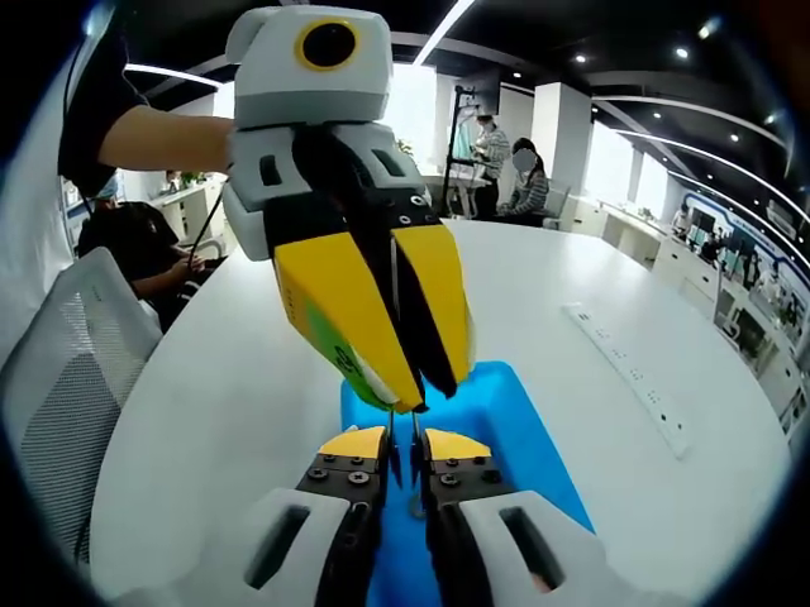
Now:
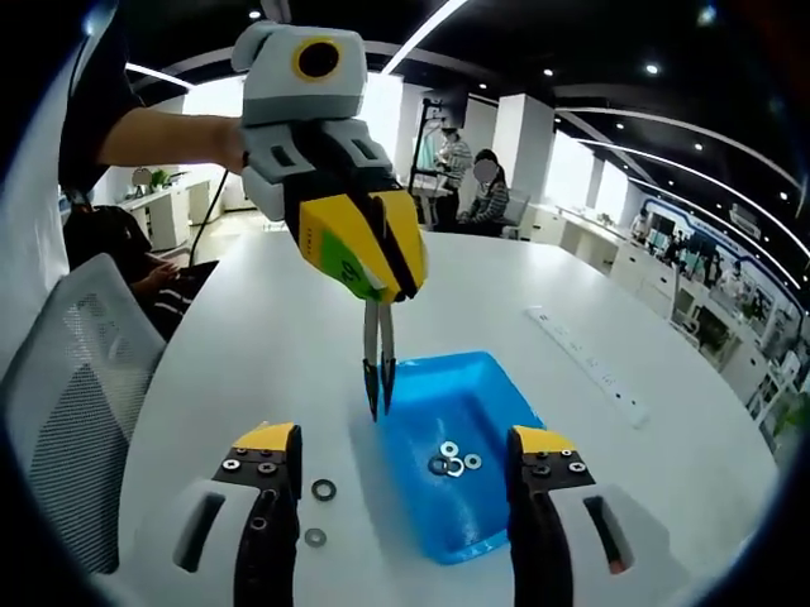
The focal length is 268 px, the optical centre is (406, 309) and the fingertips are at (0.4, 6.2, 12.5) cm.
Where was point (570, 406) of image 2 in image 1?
[607, 431]
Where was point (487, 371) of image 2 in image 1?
[504, 385]
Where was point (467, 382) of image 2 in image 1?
[480, 397]
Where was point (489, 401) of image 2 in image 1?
[503, 423]
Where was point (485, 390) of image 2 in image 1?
[498, 407]
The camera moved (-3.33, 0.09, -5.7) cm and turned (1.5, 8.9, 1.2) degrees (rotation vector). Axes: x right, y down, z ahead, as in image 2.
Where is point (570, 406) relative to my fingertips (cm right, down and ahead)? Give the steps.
In image 1: (607, 431)
Lens distortion: too large to triangulate
Estimated depth ≈ 26.5 cm
Right of the camera ≈ 19.8 cm
Down from the camera ≈ 11.7 cm
Offset = (right, down, depth) − fingertips = (19.8, 11.7, 26.5) − (0.4, 6.2, 12.5) = (19.4, 5.5, 14.0) cm
If I closed now, would that point be between the fingertips? no
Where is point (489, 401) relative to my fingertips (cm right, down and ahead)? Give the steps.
In image 1: (503, 423)
Lens distortion: too large to triangulate
Estimated depth ≈ 24.5 cm
Right of the camera ≈ 8.2 cm
Down from the camera ≈ 9.1 cm
Offset = (right, down, depth) − fingertips = (8.2, 9.1, 24.5) − (0.4, 6.2, 12.5) = (7.8, 2.9, 12.0) cm
If I closed now, would that point be between the fingertips? no
